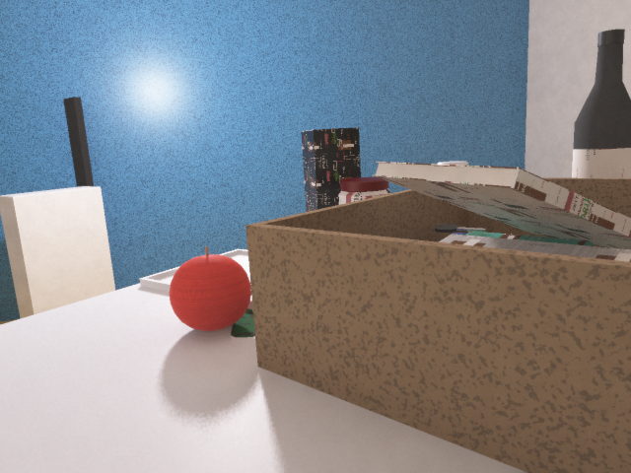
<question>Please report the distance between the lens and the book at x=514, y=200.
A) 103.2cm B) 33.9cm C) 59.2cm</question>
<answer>B</answer>
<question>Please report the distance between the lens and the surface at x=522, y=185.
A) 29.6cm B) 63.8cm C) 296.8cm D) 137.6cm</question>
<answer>A</answer>
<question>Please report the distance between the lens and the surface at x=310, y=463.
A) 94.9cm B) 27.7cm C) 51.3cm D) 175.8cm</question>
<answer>B</answer>
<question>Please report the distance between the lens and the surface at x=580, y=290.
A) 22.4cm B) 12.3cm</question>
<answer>A</answer>
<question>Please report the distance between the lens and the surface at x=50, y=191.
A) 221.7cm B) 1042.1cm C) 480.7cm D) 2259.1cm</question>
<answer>A</answer>
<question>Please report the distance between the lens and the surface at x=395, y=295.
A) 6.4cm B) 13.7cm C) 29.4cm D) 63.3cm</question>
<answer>C</answer>
